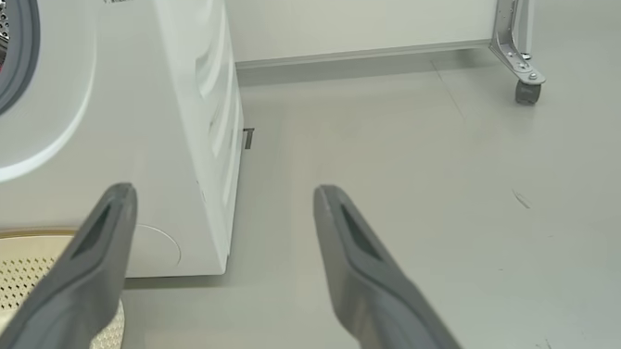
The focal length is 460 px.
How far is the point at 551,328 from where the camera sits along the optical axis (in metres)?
0.567

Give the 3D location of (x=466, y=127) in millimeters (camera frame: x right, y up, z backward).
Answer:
(279, 86, -922)

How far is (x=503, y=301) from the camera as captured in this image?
0.599 m

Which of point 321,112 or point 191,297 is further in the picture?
point 321,112

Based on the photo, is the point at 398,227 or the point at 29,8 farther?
the point at 398,227

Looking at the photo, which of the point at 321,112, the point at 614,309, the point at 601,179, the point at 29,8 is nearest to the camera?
the point at 29,8

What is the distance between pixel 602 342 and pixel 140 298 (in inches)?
21.92

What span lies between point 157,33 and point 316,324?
1.285 ft

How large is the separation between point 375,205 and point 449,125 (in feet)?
0.903

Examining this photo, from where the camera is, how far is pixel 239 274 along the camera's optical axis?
25.40 inches

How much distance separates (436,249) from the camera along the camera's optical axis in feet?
2.213

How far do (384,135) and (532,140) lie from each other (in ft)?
0.791

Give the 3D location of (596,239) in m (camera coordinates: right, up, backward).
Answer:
(0.368, -0.086, -0.677)

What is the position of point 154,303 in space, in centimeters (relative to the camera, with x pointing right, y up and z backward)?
(-21.9, -18.3, -60.4)

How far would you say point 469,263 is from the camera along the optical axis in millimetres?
650

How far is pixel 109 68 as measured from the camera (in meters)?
0.431

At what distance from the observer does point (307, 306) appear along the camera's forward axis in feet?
1.961

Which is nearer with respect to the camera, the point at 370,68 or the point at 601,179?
the point at 601,179

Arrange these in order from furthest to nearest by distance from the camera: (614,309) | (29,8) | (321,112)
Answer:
(321,112), (614,309), (29,8)

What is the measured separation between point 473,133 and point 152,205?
0.613 meters

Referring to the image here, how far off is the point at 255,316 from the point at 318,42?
65.5 centimetres

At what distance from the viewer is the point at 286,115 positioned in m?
1.011

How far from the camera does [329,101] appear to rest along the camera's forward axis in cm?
104.5
